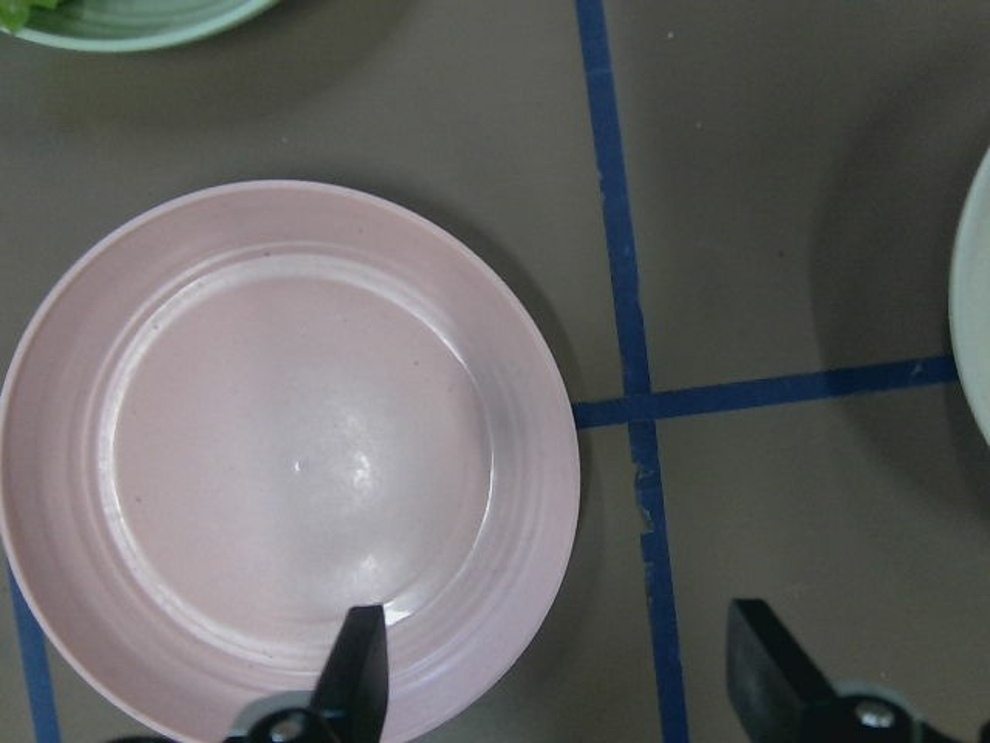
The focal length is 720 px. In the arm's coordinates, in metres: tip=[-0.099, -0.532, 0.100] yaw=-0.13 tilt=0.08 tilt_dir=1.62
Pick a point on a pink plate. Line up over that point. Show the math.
Pink plate: at (283, 409)
Where the gripper would land: (540, 528)
Error right in the image ≈ -0.093 m
Error up in the image ≈ 0.043 m
Image right, in the arm's axes = (cos(yaw), sin(yaw)) = (cos(-0.13), sin(-0.13)) = (0.992, -0.130)
Image up, in the arm's axes = (-sin(yaw), cos(yaw)) = (0.130, 0.992)
Move = error right * image right + error up * image up = -0.093 * (0.992, -0.130) + 0.043 * (0.130, 0.992) = (-0.087, 0.055) m
Target = tip + move = (-0.099, -0.532) + (-0.087, 0.055) = (-0.186, -0.477) m
Length of the move = sqrt((-0.087)^2 + 0.055^2) = 0.103 m
Lined up already (within 0.02 m)? 0.103 >= 0.02, so no
